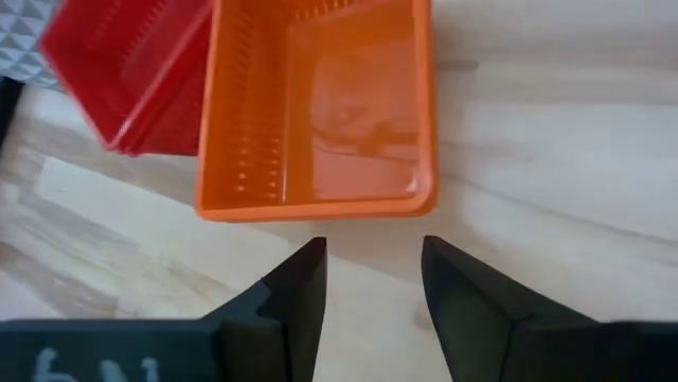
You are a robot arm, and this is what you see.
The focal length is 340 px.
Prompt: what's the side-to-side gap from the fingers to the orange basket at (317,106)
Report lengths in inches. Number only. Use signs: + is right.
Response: -1.1

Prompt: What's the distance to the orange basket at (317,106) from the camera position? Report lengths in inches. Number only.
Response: 9.3

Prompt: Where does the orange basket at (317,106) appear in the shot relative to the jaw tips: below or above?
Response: above

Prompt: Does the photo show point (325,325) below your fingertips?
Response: yes

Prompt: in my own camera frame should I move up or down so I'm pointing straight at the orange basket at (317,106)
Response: up

